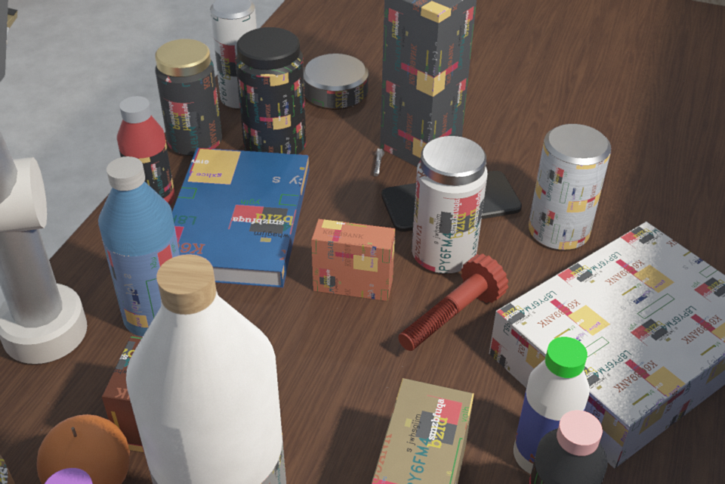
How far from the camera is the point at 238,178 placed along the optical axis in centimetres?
99.3

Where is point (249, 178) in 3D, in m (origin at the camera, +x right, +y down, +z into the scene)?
(-0.126, -0.070, 0.993)

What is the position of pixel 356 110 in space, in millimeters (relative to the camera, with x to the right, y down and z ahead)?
(-8, -167, 1133)

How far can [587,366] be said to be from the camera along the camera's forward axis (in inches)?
29.64

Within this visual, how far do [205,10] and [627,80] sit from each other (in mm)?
2054

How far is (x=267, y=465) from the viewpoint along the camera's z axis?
55.7 centimetres

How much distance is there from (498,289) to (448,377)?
0.104 metres

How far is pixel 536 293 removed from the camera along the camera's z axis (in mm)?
815

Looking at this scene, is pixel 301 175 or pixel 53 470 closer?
pixel 53 470

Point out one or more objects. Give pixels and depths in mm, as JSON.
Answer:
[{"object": "jar", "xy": [188, 96], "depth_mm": 996}, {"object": "bottle", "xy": [205, 386], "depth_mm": 491}]

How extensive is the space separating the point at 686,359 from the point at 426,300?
253 mm

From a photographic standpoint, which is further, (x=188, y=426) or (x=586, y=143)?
(x=586, y=143)

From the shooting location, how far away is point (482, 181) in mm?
851

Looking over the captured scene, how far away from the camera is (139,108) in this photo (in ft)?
2.988

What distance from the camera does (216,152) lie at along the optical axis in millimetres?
1028

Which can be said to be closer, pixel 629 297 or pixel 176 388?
pixel 176 388

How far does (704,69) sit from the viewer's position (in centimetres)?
121.4

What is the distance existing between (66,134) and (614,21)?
1646 mm
